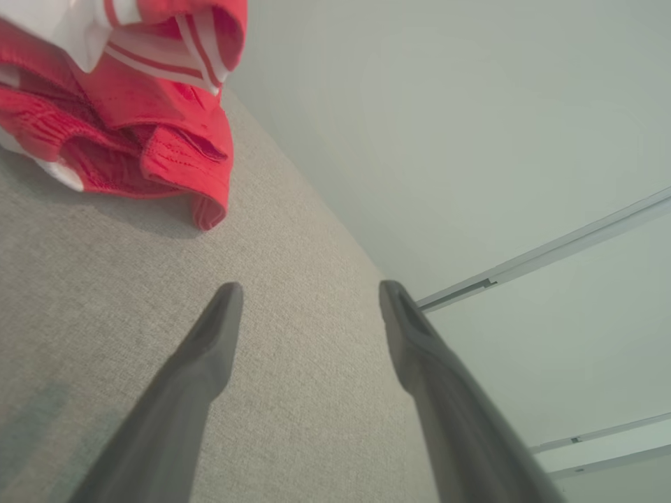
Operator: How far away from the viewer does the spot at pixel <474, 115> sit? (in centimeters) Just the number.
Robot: 70.6
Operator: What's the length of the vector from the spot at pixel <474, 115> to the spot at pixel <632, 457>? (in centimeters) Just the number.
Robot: 129.4
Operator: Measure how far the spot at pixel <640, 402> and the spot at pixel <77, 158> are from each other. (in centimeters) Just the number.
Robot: 165.7
